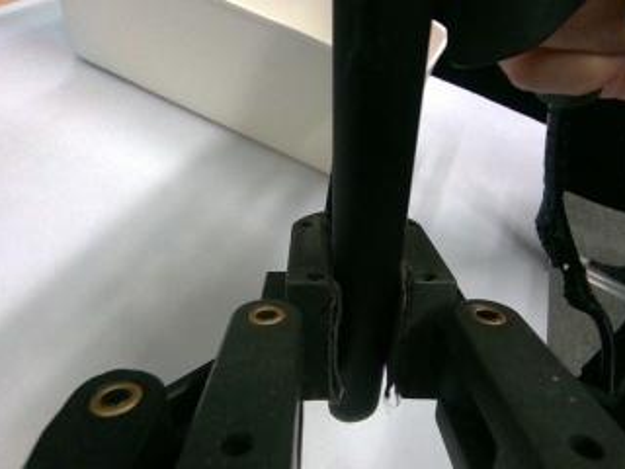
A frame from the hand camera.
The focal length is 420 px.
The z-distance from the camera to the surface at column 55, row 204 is 24.3 cm.
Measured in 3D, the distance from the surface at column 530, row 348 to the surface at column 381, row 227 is 3.0 cm.
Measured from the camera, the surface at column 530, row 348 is 6.2 cm away.
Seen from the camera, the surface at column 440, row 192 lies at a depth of 33.0 cm.
